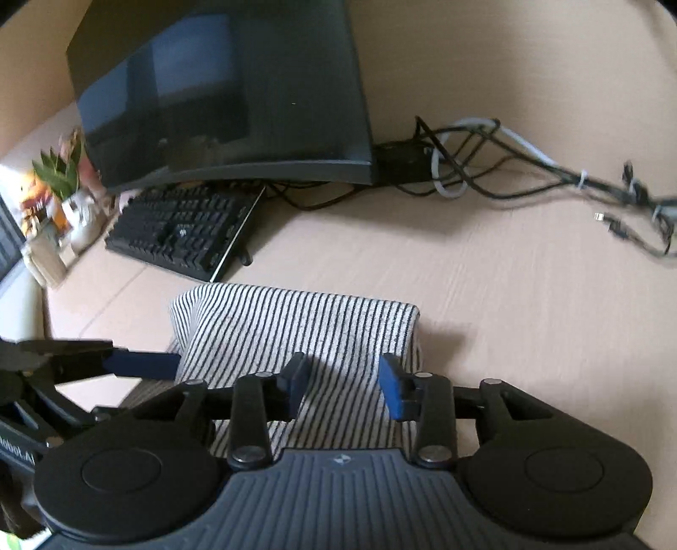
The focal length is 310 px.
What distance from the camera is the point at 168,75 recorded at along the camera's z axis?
0.844 ft

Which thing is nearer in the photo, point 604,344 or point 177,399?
point 177,399

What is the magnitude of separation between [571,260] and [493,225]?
8.7cm

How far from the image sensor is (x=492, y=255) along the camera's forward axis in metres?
0.26

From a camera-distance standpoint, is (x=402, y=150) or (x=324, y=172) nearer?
(x=324, y=172)

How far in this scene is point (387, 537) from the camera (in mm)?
38

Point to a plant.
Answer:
(59,177)

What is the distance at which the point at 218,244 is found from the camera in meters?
0.33

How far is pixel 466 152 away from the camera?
346 mm

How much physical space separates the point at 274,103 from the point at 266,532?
0.26 m

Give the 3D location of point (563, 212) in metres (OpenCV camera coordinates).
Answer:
(0.238, -0.081, 0.269)

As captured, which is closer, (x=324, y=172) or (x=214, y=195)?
(x=324, y=172)

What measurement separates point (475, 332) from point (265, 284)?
0.20 m

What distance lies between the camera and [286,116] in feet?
0.72

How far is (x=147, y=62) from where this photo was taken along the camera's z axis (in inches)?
10.12

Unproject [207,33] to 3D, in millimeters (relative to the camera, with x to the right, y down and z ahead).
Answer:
(-122, -232, 198)

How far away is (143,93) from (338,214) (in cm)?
31.9

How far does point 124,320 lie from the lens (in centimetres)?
33.6
